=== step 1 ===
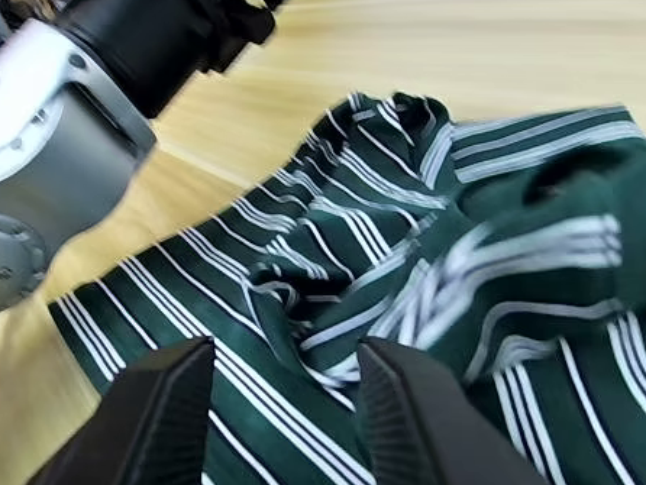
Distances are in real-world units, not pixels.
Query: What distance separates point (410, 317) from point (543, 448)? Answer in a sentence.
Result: A straight line from point (410, 317) to point (543, 448) would be 4.9 centimetres long.
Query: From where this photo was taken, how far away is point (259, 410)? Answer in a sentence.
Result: The depth of point (259, 410) is 15.0 centimetres.
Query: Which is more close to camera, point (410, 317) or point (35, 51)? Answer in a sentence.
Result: Out of point (410, 317) and point (35, 51), closest to the camera is point (410, 317).
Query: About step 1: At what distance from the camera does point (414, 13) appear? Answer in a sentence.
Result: Measured from the camera, point (414, 13) is 50.8 centimetres away.
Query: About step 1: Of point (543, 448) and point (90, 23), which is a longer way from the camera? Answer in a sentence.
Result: Between point (543, 448) and point (90, 23), the more distant from the lens is point (90, 23).
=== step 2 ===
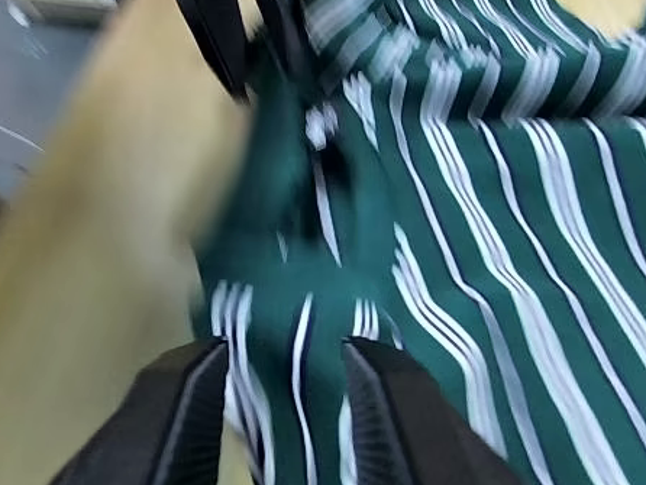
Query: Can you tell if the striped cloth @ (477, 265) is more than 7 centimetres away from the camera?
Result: Yes.
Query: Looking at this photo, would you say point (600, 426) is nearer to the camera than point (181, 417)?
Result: No.
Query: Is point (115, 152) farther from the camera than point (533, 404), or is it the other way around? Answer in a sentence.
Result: Of point (115, 152) and point (533, 404), the more remote from the camera is point (115, 152).
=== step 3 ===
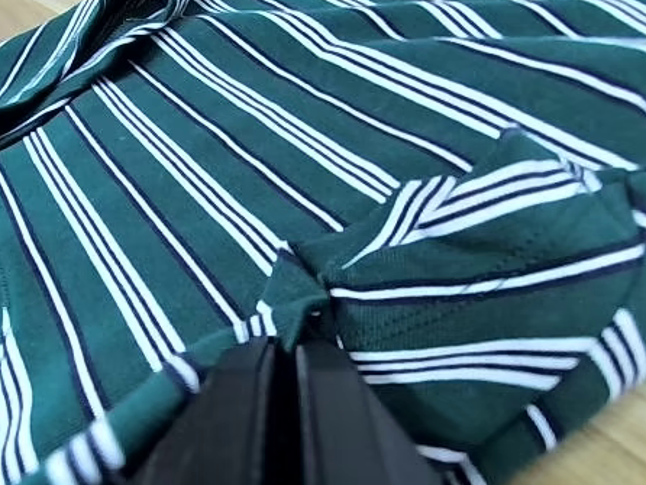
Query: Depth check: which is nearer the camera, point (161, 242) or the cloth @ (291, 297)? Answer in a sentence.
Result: Between the cloth @ (291, 297) and point (161, 242), the nearer to the camera turns out to be the cloth @ (291, 297).
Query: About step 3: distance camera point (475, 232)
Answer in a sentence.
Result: Point (475, 232) lies at roughly 10.1 centimetres from the camera.
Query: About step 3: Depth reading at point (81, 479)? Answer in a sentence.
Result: The distance between the lens and point (81, 479) is 7.5 centimetres.
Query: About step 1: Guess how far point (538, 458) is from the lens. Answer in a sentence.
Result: Point (538, 458) has a depth from the camera of 11.6 centimetres.
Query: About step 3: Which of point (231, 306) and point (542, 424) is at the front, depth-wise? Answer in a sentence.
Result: Comparing point (231, 306) with point (542, 424), the nearer to the camera is point (542, 424).
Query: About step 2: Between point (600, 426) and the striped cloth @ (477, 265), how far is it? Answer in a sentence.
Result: The direct distance between the striped cloth @ (477, 265) and point (600, 426) works out to 6.5 centimetres.
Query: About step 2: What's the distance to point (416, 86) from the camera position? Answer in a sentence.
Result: In camera coordinates, point (416, 86) has a depth of 21.7 centimetres.
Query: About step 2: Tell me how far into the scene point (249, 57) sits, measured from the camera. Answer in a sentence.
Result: The estimated depth of point (249, 57) from the camera is 20.3 centimetres.
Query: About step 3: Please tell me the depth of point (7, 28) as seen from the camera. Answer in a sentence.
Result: Relative to the camera, point (7, 28) sits at a depth of 29.6 centimetres.
